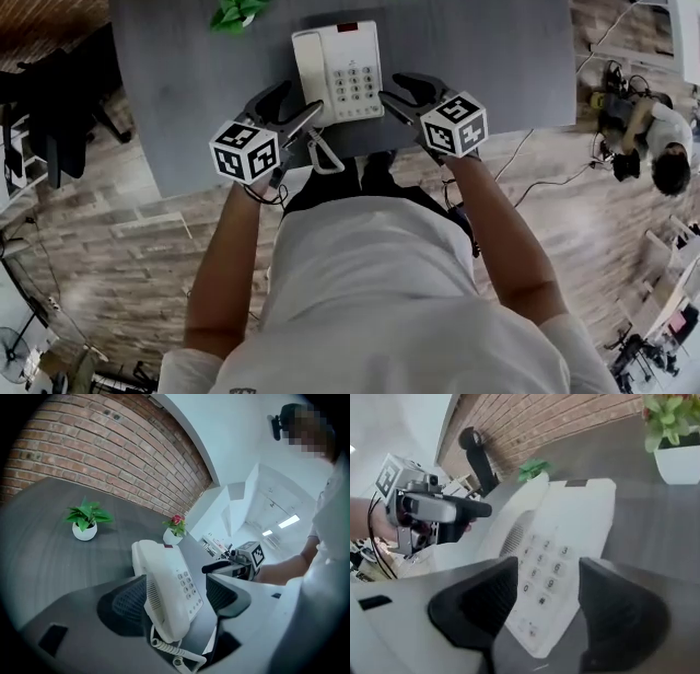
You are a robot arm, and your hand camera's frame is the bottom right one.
The z-distance from the camera to the pink-flowered plant seen at 676,428 is 9.1 cm.
The z-distance from the camera to the point at 665,549 is 13.6 cm.
The z-distance from the camera to the point at 540,470 is 37.5 cm.
